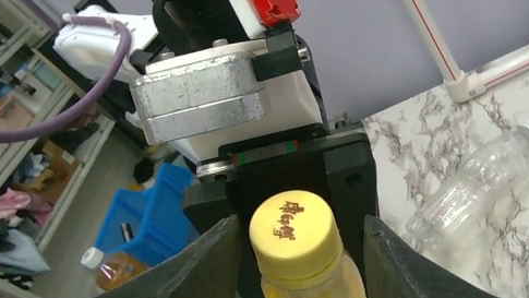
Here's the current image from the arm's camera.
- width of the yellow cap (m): 0.03
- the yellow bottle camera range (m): 0.15
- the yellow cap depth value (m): 0.14
